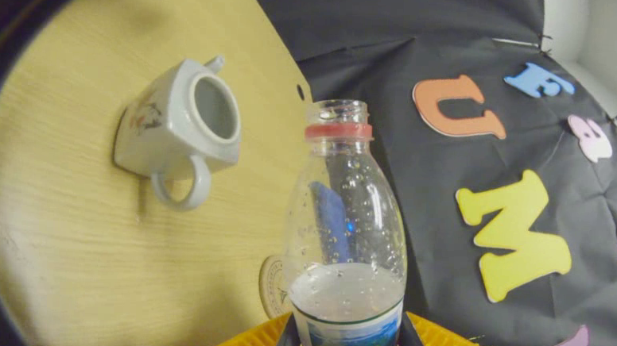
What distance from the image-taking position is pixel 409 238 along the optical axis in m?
0.587

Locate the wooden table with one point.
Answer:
[82,270]

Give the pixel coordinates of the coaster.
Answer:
(273, 286)

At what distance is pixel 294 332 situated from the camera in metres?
0.109

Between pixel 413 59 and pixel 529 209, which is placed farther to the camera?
pixel 413 59

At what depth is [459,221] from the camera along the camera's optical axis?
56.7 centimetres

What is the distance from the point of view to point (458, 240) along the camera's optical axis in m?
0.543

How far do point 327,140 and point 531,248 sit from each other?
715mm

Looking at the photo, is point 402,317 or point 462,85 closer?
point 402,317

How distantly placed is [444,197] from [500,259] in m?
0.249

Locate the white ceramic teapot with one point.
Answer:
(177, 132)

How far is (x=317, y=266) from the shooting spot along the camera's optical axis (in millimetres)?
94

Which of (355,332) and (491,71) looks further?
(491,71)

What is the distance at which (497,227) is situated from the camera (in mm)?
523

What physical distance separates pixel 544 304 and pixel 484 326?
19.4cm

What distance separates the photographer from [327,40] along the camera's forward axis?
0.965 meters

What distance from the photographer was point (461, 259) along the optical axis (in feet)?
1.694

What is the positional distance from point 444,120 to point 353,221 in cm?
80.5

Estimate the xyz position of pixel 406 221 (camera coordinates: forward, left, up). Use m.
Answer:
(0.614, -0.254, -0.139)

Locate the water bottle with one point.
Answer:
(347, 246)

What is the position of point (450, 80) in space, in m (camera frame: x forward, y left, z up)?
(0.817, -0.520, 0.430)
